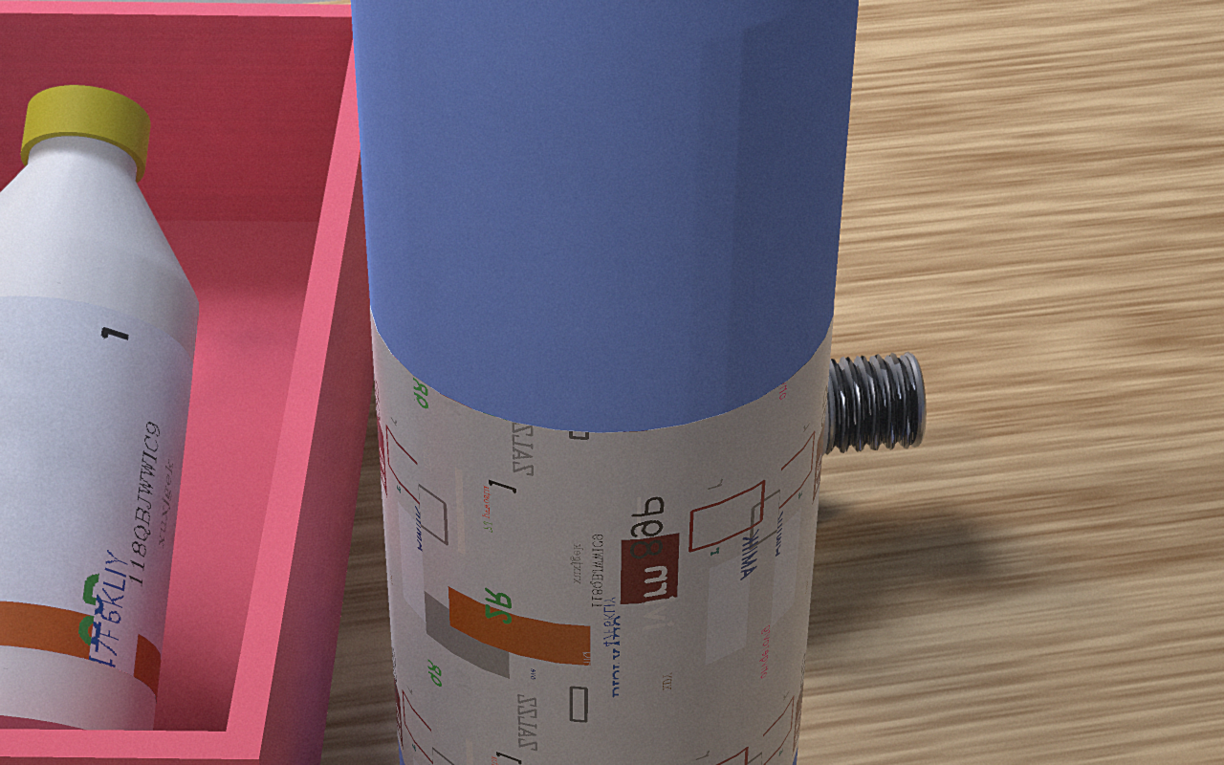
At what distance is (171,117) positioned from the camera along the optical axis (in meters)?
0.72

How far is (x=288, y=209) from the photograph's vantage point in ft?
2.43

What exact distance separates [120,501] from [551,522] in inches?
5.34

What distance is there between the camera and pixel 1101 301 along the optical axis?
0.72m

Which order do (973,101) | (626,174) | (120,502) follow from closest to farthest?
(626,174)
(120,502)
(973,101)

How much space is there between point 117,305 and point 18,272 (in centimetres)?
2.3

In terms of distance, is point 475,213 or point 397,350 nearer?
point 475,213

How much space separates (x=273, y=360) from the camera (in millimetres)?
688

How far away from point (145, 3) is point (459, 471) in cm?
31.4

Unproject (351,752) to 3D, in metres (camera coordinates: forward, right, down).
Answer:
(0.572, -0.062, 0.088)

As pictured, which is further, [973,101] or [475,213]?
[973,101]

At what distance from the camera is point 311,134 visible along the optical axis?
2.375 ft

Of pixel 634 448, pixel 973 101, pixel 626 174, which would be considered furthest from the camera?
pixel 973 101

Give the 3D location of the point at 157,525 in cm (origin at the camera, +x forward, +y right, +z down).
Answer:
(54.0, -10.2, 3.2)

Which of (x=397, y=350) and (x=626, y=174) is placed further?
(x=397, y=350)

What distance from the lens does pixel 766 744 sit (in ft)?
1.62

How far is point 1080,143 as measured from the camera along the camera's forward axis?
789mm

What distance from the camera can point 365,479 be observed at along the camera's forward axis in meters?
0.65

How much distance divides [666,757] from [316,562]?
0.387 feet

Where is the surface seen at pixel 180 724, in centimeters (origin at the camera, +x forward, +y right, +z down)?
(57.4, -10.3, 8.2)

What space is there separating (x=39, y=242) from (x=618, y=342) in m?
0.19

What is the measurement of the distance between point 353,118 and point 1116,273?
239 mm

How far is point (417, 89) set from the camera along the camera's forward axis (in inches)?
15.49
